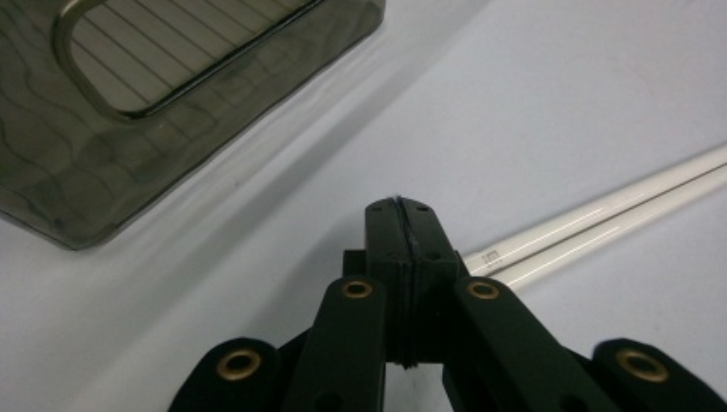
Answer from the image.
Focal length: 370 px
Question: The chopsticks @ [602, 217] and pixel [414, 160]: distance?
[1] 0.33 m
[2] 0.73 m
[3] 0.07 m
[4] 0.15 m
Answer: [3]

Question: Tell me if the chopsticks @ [602, 217] is nearer to the camera than 0.3 m.
[1] No
[2] Yes
Answer: [2]

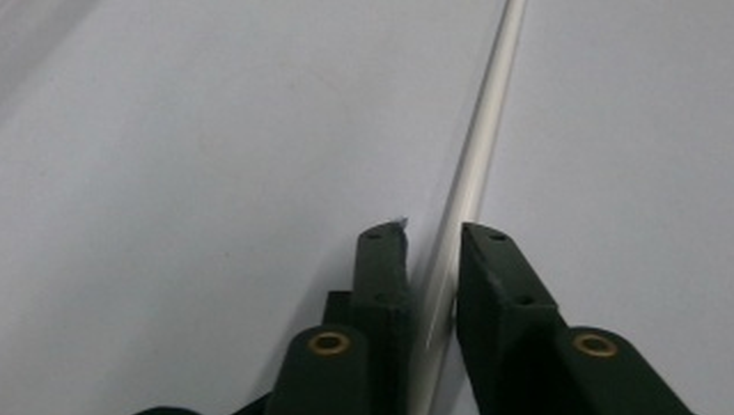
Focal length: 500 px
Question: Pixel [494, 147] and pixel [544, 120]: distance?
[1] 0.02 m
[2] 0.04 m
Answer: [1]

Question: Tell me if the thin straw-like stick @ [480, 154] is nearer to the camera than 0.2 m.
[1] Yes
[2] No
Answer: [1]

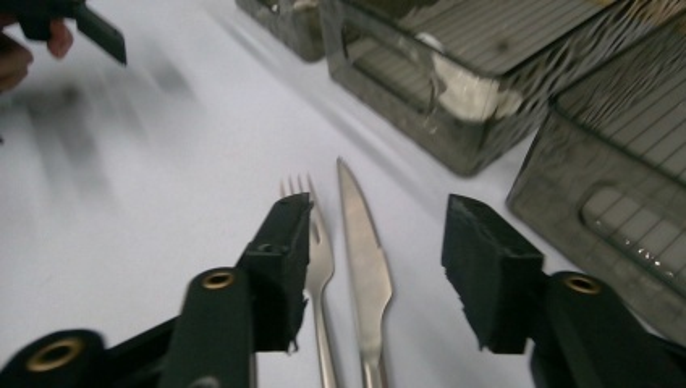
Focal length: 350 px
Question: The fork @ [319, 259] and pixel [96, 265]: distance?
[1] 0.03 m
[2] 0.08 m
[3] 0.14 m
[4] 0.05 m
Answer: [3]

Question: Tell me if pixel [96, 265] is nearer to the camera than 0.1 m.
[1] Yes
[2] No
Answer: [2]

